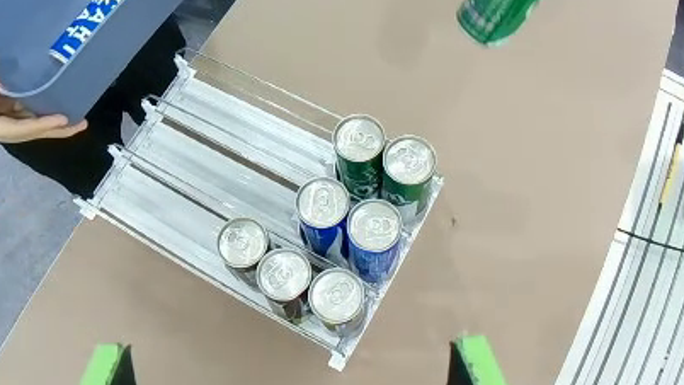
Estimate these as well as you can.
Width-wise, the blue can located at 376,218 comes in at 5 centimetres.
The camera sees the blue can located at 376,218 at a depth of 56 centimetres.
